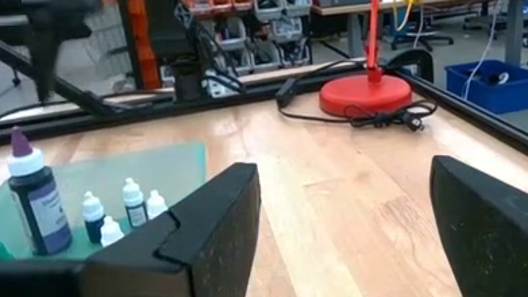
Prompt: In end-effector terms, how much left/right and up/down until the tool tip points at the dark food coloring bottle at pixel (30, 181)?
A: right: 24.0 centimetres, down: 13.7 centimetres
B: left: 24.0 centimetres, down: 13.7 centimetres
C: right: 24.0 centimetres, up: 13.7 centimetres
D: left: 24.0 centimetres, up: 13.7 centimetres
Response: B: left: 24.0 centimetres, down: 13.7 centimetres

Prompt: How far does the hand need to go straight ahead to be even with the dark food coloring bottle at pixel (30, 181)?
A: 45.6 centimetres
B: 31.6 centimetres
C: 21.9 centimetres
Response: C: 21.9 centimetres

